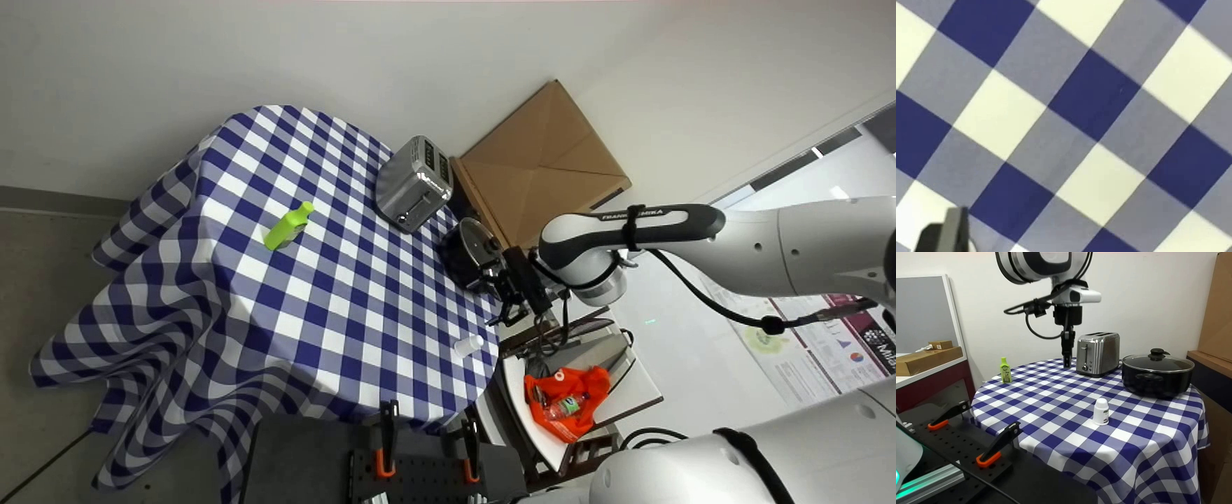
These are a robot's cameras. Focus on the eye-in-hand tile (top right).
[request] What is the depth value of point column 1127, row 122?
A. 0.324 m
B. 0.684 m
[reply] A.
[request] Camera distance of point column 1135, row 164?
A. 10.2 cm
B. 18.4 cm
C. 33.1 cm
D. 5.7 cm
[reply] C.
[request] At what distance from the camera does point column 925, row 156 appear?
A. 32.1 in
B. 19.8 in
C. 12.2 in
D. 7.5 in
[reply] C.
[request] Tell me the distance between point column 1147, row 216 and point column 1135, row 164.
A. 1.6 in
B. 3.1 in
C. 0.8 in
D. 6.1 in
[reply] A.
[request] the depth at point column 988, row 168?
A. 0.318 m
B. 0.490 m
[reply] A.
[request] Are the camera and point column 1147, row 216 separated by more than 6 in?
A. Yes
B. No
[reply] A.
